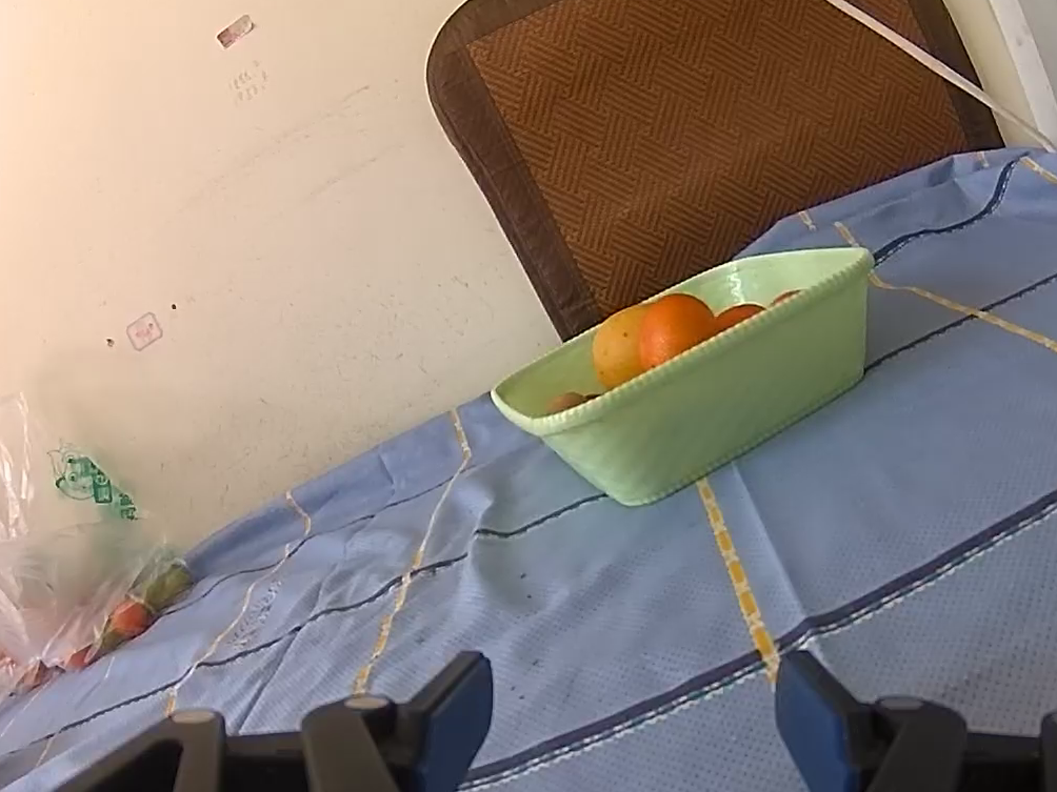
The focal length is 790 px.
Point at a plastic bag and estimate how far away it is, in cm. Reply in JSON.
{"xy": [42, 573], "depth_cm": 52.2}
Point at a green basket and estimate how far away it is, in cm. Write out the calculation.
Position in the image: (720, 398)
Edge pixels: (554, 451), (865, 289)
Apparent size = √((865 - 554)² + (451 - 289)²) = 351 px
Real size ≈ 15.1 cm
Depth = focal length · real size / apparent size = 790 · 15.1 / 351 = 34.0 cm
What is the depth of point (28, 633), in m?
0.495
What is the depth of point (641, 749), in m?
0.205
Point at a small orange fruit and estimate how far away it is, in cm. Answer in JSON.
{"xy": [674, 322], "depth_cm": 39.1}
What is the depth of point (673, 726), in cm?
20.6
